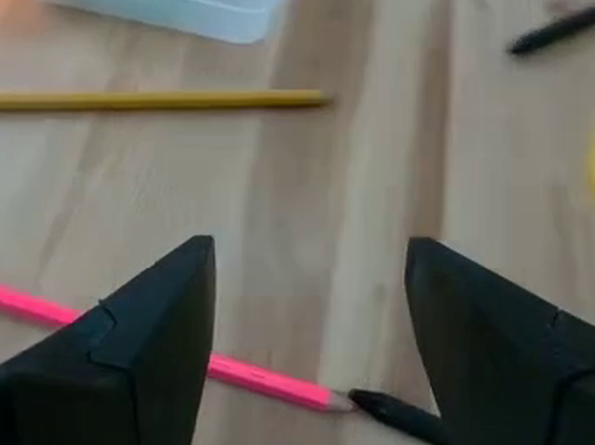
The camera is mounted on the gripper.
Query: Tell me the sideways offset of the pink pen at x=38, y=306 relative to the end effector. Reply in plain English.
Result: The lateral move that lines the hand up with the pink pen at x=38, y=306 is 9.3 cm to the left.
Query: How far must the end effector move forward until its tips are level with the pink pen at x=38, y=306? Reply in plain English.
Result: Ignoring sideways offset, the pink pen at x=38, y=306 is ahead of the fingertips along the gripper's pointing direction by 7.3 cm.
